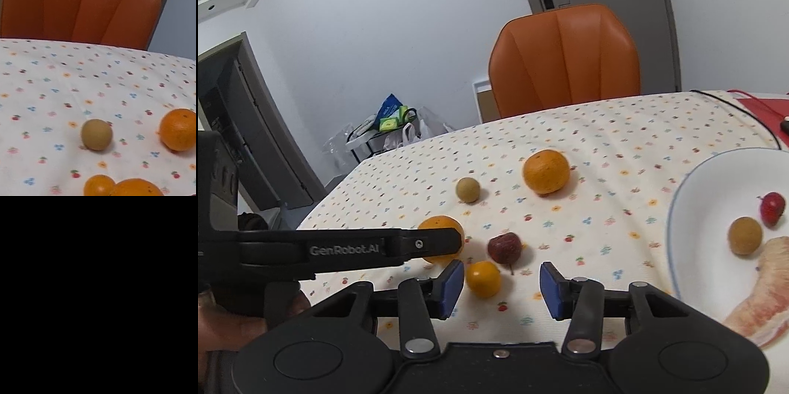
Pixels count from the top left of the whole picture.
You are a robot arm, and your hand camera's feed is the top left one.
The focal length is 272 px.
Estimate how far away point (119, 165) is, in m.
0.231
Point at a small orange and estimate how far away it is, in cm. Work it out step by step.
Location: (99, 187)
Edges: (83, 193), (114, 182)
Size in pixels = √((114 − 83)² + (193 − 182)²) = 33 px
Physical size ≈ 2.3 cm
Depth = focal length × physical size ÷ size in pixels = 272 × 2.3 ÷ 33 = 19.0 cm
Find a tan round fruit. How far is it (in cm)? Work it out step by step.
Location: (96, 134)
Edges: (80, 135), (112, 135)
Size in pixels = 112 − 80 = 32 px
Physical size ≈ 2.8 cm
Depth = focal length × physical size ÷ size in pixels = 272 × 2.8 ÷ 32 = 23.8 cm
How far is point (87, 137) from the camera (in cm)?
22.6
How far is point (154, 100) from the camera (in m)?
0.324
